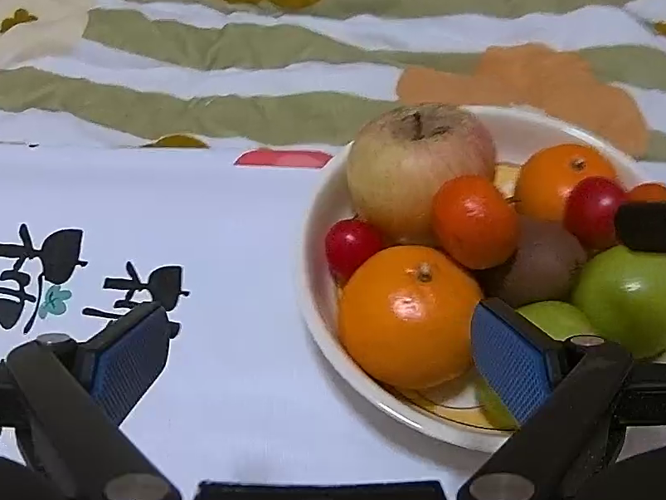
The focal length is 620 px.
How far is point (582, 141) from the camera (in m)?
0.33
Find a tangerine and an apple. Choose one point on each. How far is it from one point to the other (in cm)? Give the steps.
Tangerine: pixel (404, 308), depth ≈ 23.3 cm
Apple: pixel (634, 297), depth ≈ 23.3 cm
Offset across the image ≈ 10.0 cm
Depth offset = 23.3 - 23.3 = 0.0 cm
Total distance = sqrt(offset across the image^2 + depth offset^2) = sqrt(10.0^2 + 0.0^2) = 10.0 cm
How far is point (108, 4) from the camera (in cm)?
82.4
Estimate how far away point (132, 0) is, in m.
0.84
